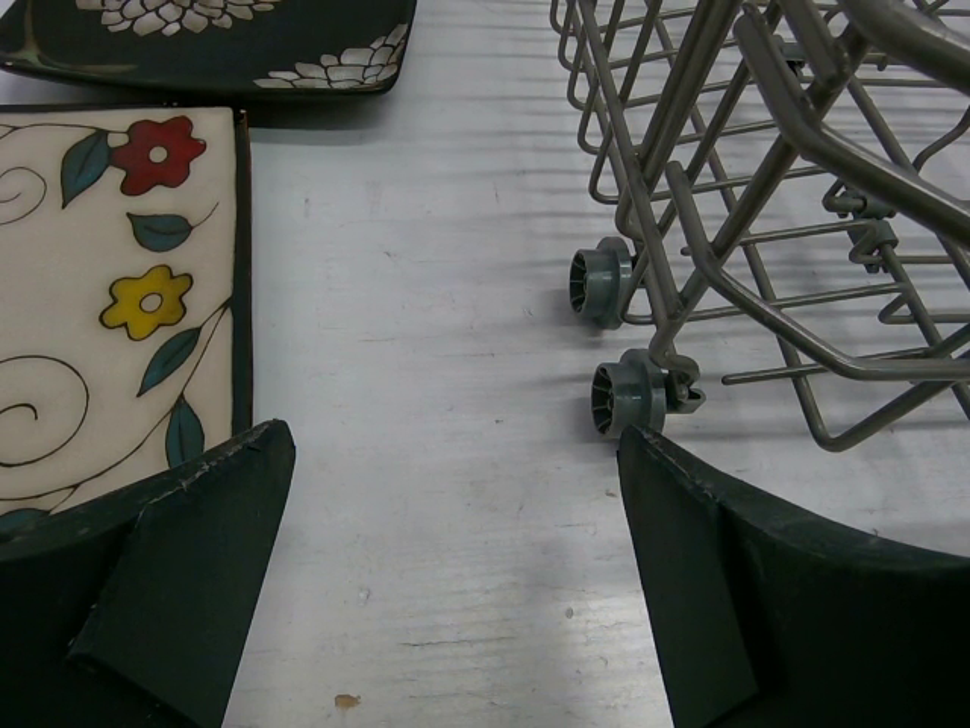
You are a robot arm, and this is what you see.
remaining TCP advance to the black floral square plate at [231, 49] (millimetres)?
243 mm.
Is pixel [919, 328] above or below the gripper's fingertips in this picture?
Above.
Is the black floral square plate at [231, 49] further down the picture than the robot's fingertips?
No.
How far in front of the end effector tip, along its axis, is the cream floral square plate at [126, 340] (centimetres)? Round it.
6 cm.
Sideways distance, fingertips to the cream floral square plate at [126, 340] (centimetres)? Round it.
Left 12 cm.
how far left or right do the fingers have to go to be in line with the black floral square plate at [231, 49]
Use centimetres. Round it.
Left 12 cm.
